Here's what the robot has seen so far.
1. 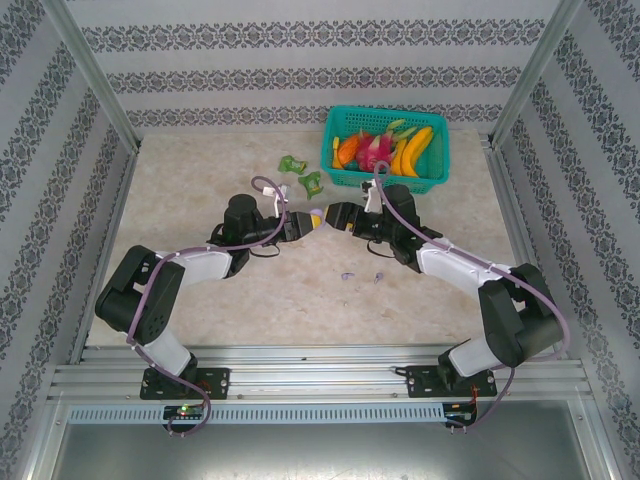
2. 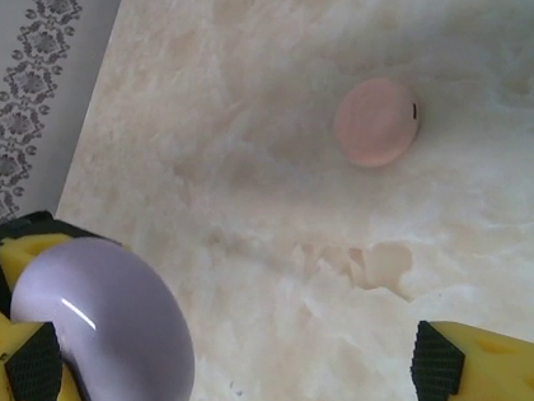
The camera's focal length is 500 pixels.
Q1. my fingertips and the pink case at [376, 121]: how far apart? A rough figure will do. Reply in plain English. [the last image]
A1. It's 193 mm.

